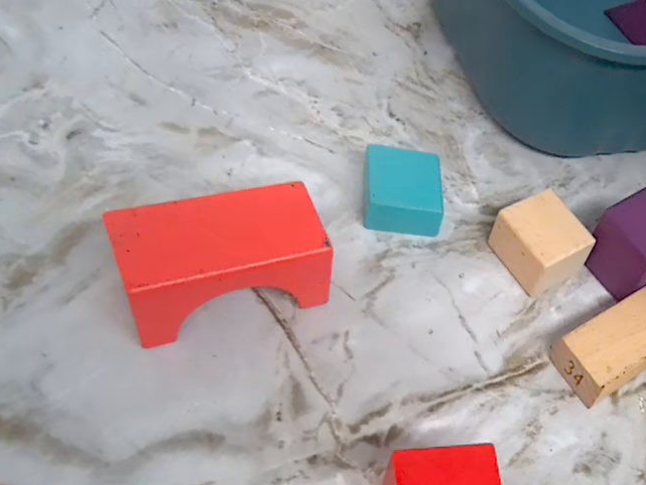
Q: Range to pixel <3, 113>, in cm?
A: 28.2 cm
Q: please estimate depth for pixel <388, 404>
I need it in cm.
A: 22.0 cm
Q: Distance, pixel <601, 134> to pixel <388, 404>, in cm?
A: 15.2 cm
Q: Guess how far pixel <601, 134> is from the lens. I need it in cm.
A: 28.3 cm
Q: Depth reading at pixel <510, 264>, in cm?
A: 25.3 cm
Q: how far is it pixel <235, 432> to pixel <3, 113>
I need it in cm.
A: 13.8 cm
